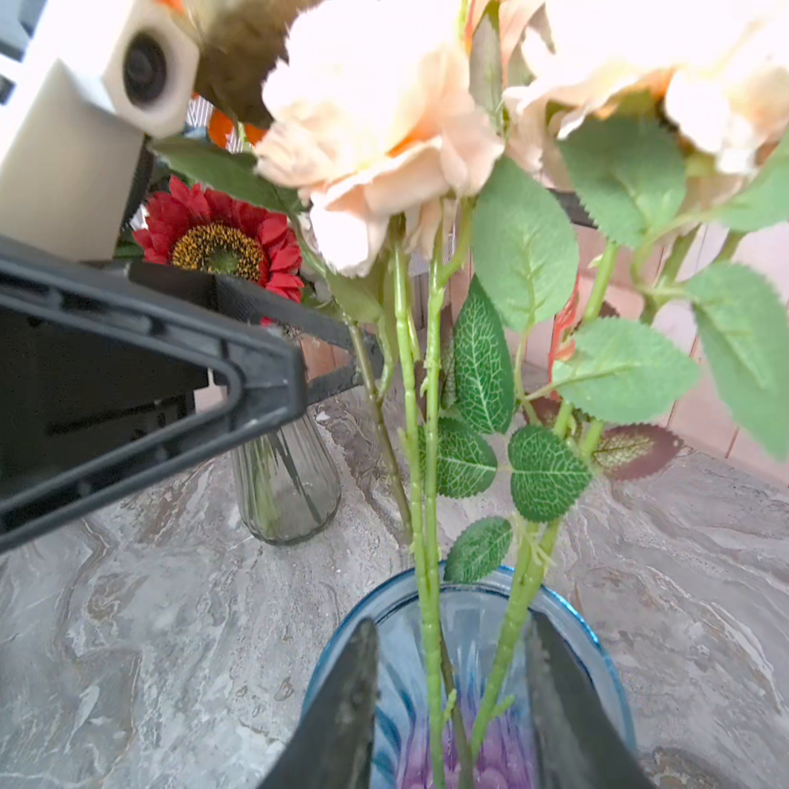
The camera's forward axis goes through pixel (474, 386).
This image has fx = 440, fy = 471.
**Question:** Can you work out the 3D position of the broad green leaf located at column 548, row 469 relative to the camera? Please use x right, y forward, z up and give the numbers in centimeters.
**Answer:** (3.2, 14.0, -2.5)

**Question:** Give the red sunflower's coordinates in the camera frame, in centimeters, with axes x right, y forward, z up.
**Answer:** (-15.0, 27.3, 9.0)

